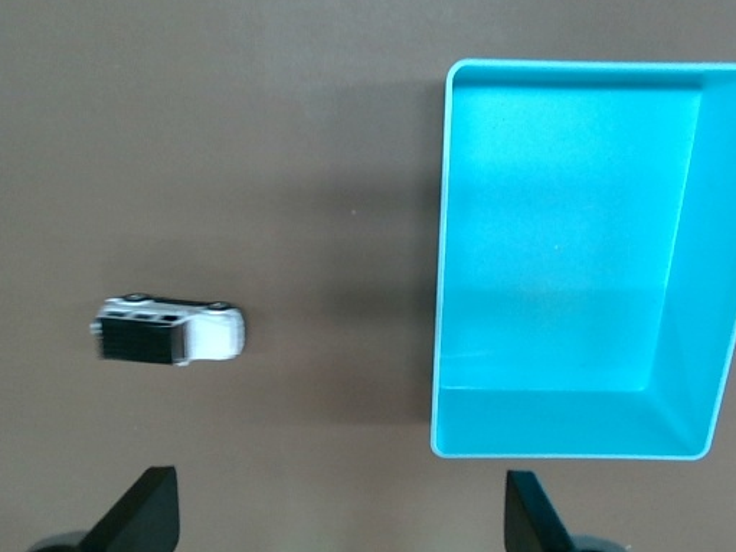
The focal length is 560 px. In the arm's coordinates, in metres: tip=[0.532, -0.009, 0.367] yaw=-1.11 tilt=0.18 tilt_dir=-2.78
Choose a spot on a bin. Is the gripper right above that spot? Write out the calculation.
Bin: pixel (732, 265)
Spot straight below the gripper: (374, 229)
Error right in the picture ≈ 0.285 m
Error up in the picture ≈ -0.013 m
Picture right, in the arm's axes = (cos(yaw), sin(yaw)) = (cos(-1.11), sin(-1.11)) = (0.445, -0.896)
Picture up, in the arm's axes = (-sin(yaw), cos(yaw)) = (0.896, 0.445)
Move = error right × picture right + error up × picture up = 0.285 × (0.445, -0.896) + (-0.013) × (0.896, 0.445) = (0.115, -0.261) m
New position = tip + move = (0.532, -0.009) + (0.115, -0.261) = (0.647, -0.270) m
Distance to move = √(0.115² + (-0.261)²) = 0.285 m
Lined up (within 0.02 m)? 0.285 ≥ 0.02, so no
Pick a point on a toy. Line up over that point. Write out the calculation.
Toy: pixel (167, 333)
Spot straight below the gripper: (374, 229)
Error right in the picture ≈ -0.175 m
Error up in the picture ≈ -0.074 m
Picture right, in the arm's axes = (cos(yaw), sin(yaw)) = (cos(-1.11), sin(-1.11)) = (0.445, -0.896)
Picture up, in the arm's axes = (-sin(yaw), cos(yaw)) = (0.896, 0.445)
Move = error right × picture right + error up × picture up = -0.175 × (0.445, -0.896) + (-0.074) × (0.896, 0.445) = (-0.144, 0.124) m
New position = tip + move = (0.532, -0.009) + (-0.144, 0.124) = (0.388, 0.115) m
Distance to move = √((-0.144)² + 0.124²) = 0.190 m
Lined up to begin with (within 0.02 m)? 0.190 ≥ 0.02, so no
